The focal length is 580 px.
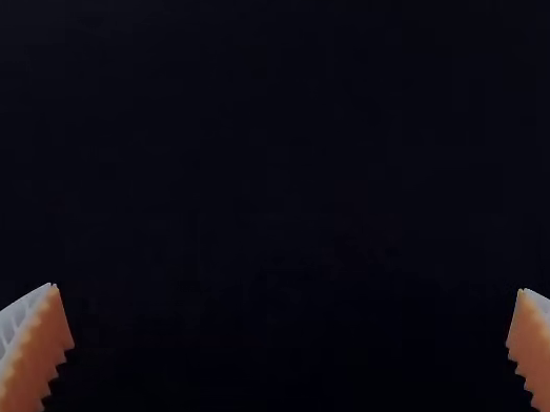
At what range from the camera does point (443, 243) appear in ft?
0.791

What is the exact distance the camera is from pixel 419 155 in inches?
10.47

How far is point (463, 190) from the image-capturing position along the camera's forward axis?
256 millimetres

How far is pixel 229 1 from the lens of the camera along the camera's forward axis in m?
0.311

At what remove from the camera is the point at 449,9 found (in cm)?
30.5

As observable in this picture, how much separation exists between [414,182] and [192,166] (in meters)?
0.101

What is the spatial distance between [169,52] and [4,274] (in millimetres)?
146

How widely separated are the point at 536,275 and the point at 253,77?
16.9cm

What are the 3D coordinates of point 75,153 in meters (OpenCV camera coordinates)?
(-0.099, -0.026, 0.271)

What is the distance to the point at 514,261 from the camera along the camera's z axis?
234 millimetres

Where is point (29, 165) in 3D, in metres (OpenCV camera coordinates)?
(-0.124, -0.020, 0.269)

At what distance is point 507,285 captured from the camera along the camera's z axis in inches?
8.97

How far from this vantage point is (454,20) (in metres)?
0.303

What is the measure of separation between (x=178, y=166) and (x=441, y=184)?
0.397 feet

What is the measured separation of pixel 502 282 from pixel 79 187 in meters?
0.196

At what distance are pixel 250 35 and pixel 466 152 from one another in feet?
0.426

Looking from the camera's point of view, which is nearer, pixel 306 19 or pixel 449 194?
pixel 449 194

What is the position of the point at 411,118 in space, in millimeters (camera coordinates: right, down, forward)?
(67, -43, 276)

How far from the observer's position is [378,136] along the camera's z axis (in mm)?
272
